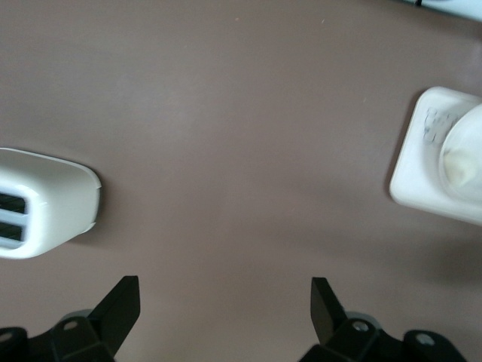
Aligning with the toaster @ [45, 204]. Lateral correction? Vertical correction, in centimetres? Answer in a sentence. For a straight-on approach to the toaster @ [45, 204], shift the end effector 27.3 cm to the left and 1.2 cm up.
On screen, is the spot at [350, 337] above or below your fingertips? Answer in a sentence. In the image, the spot at [350, 337] is below the fingertips.
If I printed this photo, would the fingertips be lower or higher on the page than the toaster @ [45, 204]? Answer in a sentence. The fingertips are lower in the photo.
